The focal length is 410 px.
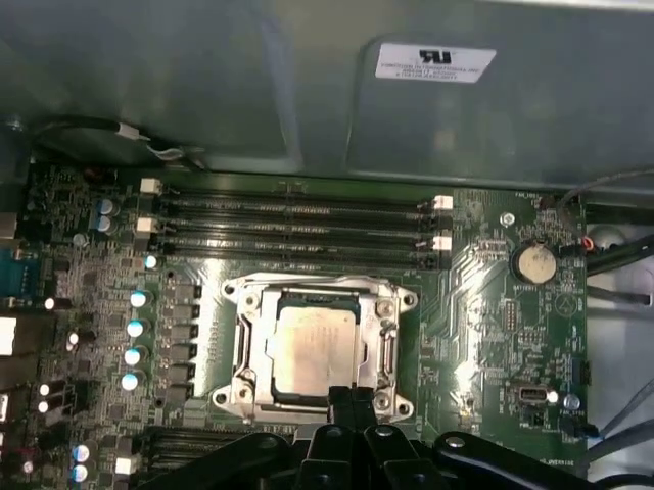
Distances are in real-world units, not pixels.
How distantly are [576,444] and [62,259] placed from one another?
286 millimetres

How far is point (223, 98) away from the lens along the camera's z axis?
14.4 centimetres

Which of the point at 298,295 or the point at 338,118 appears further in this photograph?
the point at 298,295

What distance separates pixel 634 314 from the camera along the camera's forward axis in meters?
0.229

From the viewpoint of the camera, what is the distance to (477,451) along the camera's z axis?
103 millimetres

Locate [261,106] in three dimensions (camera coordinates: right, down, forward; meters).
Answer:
(-0.023, -0.052, 0.148)

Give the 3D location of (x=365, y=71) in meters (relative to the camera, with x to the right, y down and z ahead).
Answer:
(0.012, -0.052, 0.118)

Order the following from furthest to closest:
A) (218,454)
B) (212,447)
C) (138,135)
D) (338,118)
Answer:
(212,447) → (138,135) → (338,118) → (218,454)

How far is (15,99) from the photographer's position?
5.88 inches

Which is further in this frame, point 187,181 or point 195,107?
point 187,181

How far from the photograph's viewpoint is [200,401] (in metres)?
0.207

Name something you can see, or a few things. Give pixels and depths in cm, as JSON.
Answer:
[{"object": "cpu cover", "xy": [380, 306], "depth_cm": 20.7}, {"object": "green motherboard", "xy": [491, 306], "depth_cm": 21.4}]

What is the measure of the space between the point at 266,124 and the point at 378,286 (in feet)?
0.325

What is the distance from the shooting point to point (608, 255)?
22.6 cm

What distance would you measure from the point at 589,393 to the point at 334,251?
0.162 meters

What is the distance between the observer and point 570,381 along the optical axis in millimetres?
211

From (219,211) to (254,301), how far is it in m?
0.052

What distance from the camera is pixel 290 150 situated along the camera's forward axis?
19.1 centimetres
